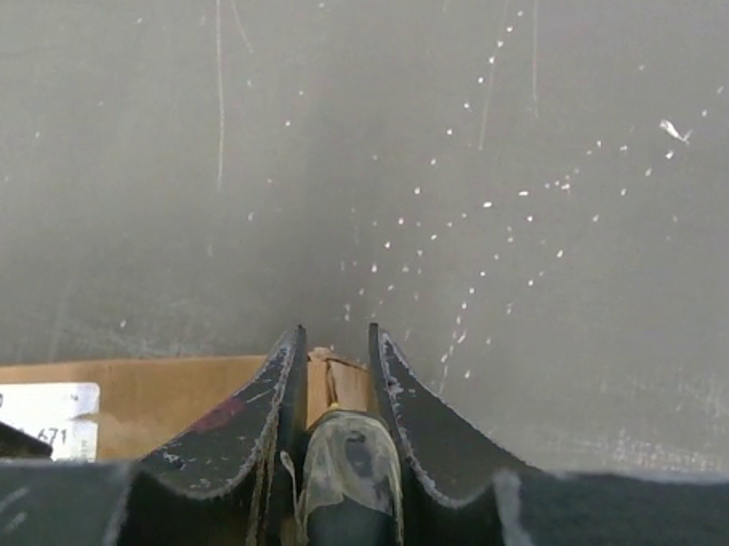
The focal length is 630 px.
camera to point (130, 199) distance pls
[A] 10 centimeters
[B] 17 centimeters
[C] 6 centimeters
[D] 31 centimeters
D
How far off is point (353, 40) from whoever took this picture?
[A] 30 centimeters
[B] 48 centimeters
A
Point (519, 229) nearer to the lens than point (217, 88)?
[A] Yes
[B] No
A
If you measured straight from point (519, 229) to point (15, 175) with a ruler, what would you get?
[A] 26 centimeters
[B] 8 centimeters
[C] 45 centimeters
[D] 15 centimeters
A
